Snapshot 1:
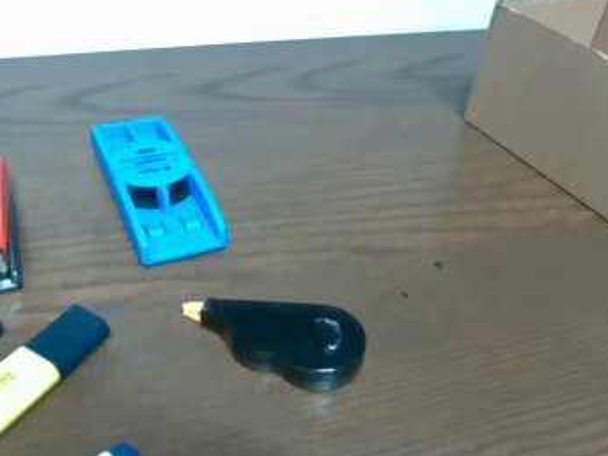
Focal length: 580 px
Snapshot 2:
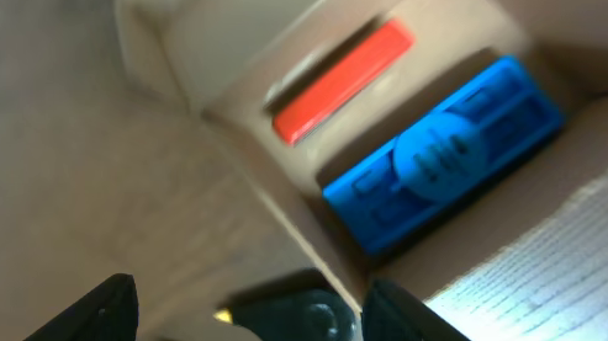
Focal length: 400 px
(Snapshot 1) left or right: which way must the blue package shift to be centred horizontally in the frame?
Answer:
right
